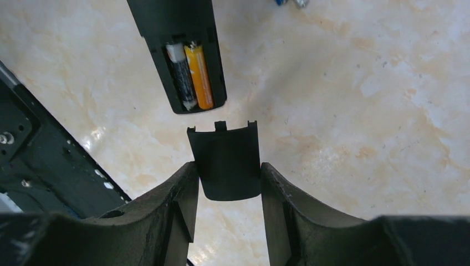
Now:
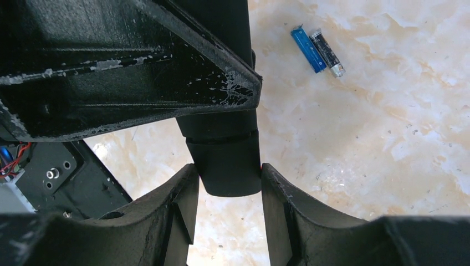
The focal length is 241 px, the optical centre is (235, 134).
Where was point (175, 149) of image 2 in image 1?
[137, 102]
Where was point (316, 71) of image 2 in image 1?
[278, 4]
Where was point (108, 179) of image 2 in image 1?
[68, 141]
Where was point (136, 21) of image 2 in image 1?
moved
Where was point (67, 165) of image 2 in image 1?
[21, 128]
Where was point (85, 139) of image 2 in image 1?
[40, 99]
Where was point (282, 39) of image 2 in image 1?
out of view
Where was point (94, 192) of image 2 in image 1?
[54, 156]
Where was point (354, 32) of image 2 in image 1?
out of view
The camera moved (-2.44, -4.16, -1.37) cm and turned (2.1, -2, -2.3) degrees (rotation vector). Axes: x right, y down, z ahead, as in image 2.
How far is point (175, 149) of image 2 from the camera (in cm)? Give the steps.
Match in image 1: (137, 102)
Lens distortion: small
Without the rotation = (137, 102) rotated by (-2.1, 2, 2.3) degrees = (148, 108)
Parallax in y = 108 - 149 = -41 px
Pixels from centre = 108 - 134 = -26 px
Depth = (focal length × move down - pixels from centre × move ahead) / parallax = (241 × (-4.16) - (-26) × (-1.37)) / (-41) = (-1002.56 - 35.62) / (-41) = -1038.18 / (-41) = 25.3 cm
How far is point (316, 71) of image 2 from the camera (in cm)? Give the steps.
Match in image 1: (278, 4)
Lens distortion: small
Without the rotation = (278, 4) rotated by (-2.1, 2, 2.3) degrees = (291, 16)
Parallax in y = 16 - 71 = -55 px
Pixels from centre = 16 - 134 = -118 px
Depth = (focal length × move down - pixels from centre × move ahead) / parallax = (241 × (-4.16) - (-118) × (-1.37)) / (-55) = (-1002.56 - 161.66) / (-55) = -1164.22 / (-55) = 21.2 cm
